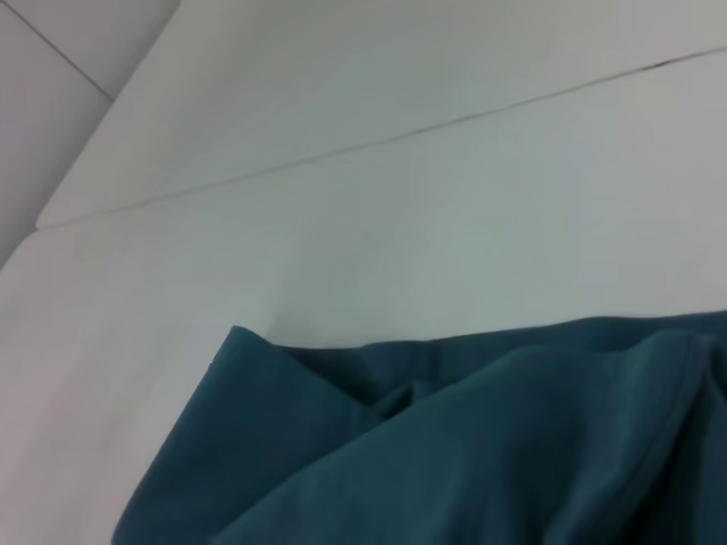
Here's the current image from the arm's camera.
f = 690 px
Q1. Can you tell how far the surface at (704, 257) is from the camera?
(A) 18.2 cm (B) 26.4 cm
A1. (B) 26.4 cm

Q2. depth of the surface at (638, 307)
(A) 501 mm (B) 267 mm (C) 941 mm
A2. (B) 267 mm

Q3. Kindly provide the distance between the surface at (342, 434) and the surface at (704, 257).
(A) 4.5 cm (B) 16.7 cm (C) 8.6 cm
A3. (B) 16.7 cm

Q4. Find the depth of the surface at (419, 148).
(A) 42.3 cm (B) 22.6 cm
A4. (A) 42.3 cm

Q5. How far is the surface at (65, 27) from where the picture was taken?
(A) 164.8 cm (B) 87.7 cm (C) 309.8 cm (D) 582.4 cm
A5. (B) 87.7 cm

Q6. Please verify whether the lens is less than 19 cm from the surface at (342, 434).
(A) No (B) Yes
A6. (A) No

